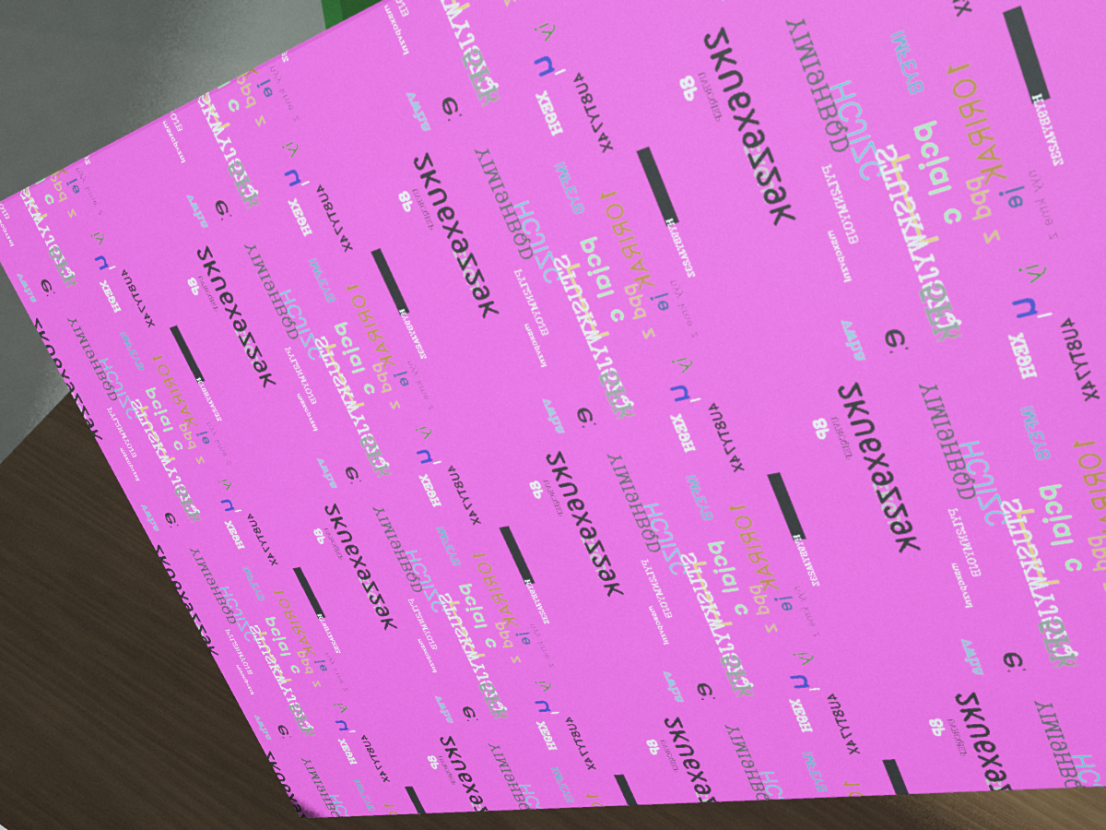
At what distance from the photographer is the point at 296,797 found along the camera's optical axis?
36.8 cm

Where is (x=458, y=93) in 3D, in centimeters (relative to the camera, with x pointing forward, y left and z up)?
(24.9, 1.8, 6.1)

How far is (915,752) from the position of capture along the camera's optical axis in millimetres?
264

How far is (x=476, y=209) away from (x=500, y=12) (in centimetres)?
3.9

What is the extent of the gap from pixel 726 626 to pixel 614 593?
1.01 inches

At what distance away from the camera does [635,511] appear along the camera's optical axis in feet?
0.89

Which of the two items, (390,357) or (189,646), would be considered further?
(189,646)

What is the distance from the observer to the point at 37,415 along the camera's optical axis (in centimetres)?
139.3

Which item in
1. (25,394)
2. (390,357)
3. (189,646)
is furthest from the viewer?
(25,394)

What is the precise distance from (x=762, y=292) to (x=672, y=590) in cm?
7.2

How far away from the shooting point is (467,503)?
291 mm

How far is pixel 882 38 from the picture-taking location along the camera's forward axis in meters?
0.21

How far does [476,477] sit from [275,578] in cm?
7.6

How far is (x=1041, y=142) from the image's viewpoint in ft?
0.67

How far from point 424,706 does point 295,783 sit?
0.207ft

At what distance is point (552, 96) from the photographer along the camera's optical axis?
24.0 centimetres

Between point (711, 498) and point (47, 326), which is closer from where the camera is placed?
point (711, 498)

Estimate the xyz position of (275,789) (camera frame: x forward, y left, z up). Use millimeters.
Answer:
(512, 109, -147)

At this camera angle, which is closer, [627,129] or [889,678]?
[627,129]

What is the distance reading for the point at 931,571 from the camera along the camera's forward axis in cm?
24.5

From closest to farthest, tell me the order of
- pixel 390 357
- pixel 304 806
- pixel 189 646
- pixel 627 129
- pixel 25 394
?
pixel 627 129
pixel 390 357
pixel 304 806
pixel 189 646
pixel 25 394

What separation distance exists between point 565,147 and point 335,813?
0.688ft

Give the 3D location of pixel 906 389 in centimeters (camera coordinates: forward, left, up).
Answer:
(23.2, -6.3, 0.4)
